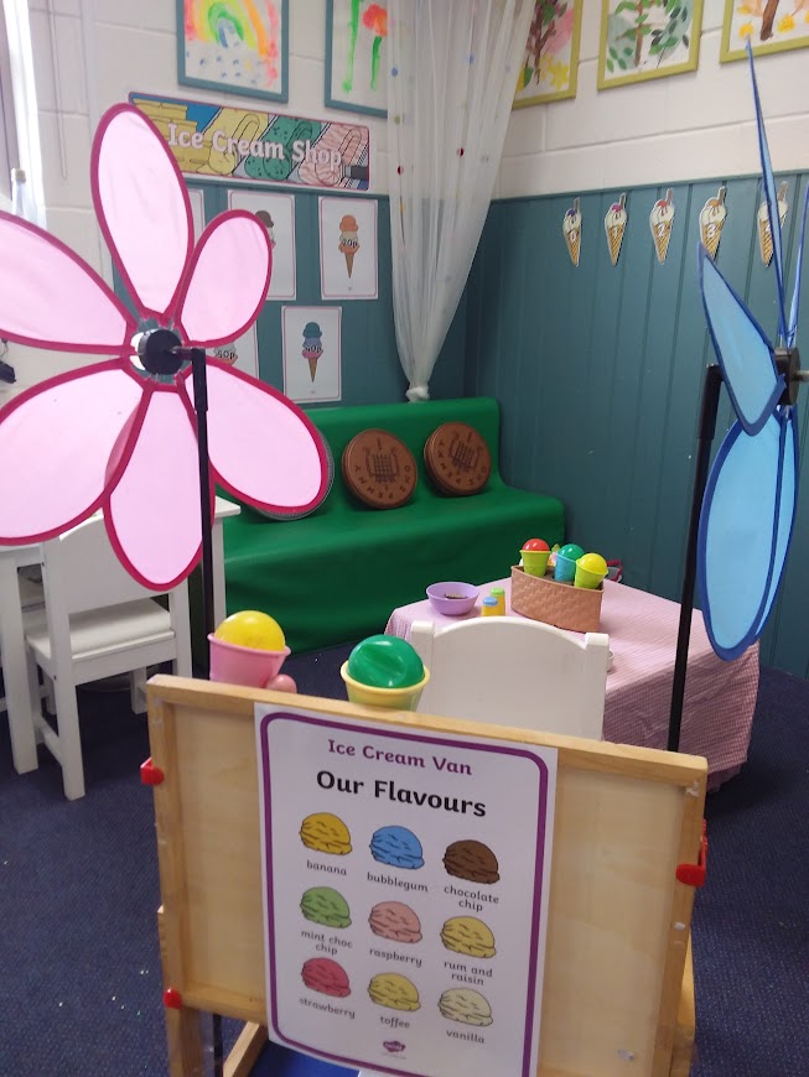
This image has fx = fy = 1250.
Prompt: Let me know whether the red easel clamp at column 698, row 868 exceeds 4 centimeters in width.
A) Yes B) No
Response: B

Prompt: What depth does the camera see the yellow plastic ice cream cup at column 383, row 693 at?
A) 273 centimeters B) 61 centimeters C) 578 centimeters D) 129 centimeters
Response: D

Prompt: Report the depth value at the red easel clamp at column 698, row 868.
A) 267 centimeters B) 120 centimeters C) 179 centimeters
Response: B

Prompt: Give an estimate of the distance between the yellow plastic ice cream cup at column 383, row 693 and the red easel clamp at column 698, row 868.
A) 35 centimeters B) 9 centimeters C) 71 centimeters D) 18 centimeters
Response: A

Prompt: What is the real-world size of the red easel clamp at column 698, row 868 at its longest?
A) 21 centimeters B) 37 centimeters C) 11 centimeters D) 6 centimeters
Response: D

